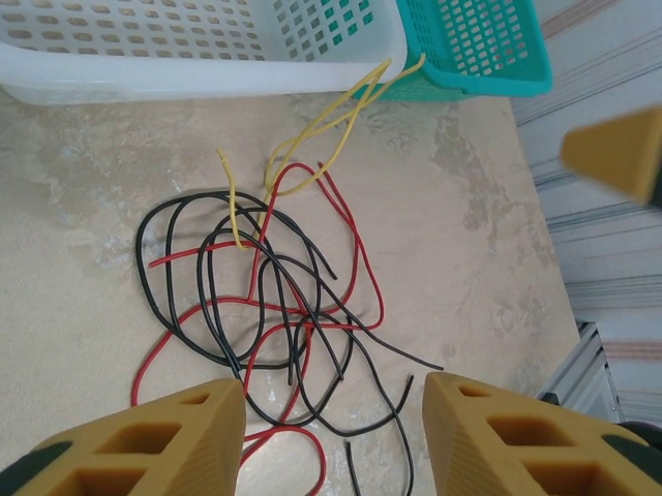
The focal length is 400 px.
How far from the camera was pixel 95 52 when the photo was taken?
9.75 inches

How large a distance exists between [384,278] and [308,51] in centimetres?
20.7

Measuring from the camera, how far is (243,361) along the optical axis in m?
0.281

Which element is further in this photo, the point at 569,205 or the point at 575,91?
the point at 569,205

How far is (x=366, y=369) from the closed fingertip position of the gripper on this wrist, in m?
0.266

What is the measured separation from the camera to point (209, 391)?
83 mm

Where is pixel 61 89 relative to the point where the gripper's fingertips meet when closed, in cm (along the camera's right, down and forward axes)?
(-10.0, -9.2, 5.5)

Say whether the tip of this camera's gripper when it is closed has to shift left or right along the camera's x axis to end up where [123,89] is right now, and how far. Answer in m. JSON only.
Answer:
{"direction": "left", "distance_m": 0.082}

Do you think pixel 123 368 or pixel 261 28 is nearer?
pixel 123 368

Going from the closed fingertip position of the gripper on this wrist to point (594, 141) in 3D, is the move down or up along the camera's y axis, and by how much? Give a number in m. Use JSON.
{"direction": "up", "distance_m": 0.075}

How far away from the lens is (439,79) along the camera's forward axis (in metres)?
0.302

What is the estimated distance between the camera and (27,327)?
20.9 cm

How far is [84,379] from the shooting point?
0.221 metres

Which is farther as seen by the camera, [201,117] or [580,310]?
[580,310]

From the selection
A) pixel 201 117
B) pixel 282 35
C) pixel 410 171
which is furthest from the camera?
pixel 410 171

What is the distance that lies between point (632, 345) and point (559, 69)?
1.487 ft

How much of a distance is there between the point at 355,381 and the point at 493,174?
14.13 inches

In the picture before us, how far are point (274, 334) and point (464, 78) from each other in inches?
9.95

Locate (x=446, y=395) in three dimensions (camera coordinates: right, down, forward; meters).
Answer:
(0.023, 0.029, 0.078)

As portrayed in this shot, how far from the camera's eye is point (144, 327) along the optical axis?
245mm

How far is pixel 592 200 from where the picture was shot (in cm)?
63.0

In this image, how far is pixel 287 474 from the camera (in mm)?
285

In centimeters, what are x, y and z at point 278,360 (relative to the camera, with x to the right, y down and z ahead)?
(-3.5, 8.5, 29.7)

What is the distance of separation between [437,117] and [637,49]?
1.059 feet

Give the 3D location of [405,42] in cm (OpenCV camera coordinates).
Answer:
(5.6, -14.2, 28.1)

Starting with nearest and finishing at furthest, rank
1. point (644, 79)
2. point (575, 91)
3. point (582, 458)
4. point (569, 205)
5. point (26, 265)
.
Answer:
point (582, 458), point (26, 265), point (644, 79), point (575, 91), point (569, 205)

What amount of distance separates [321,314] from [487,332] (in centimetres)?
24.9
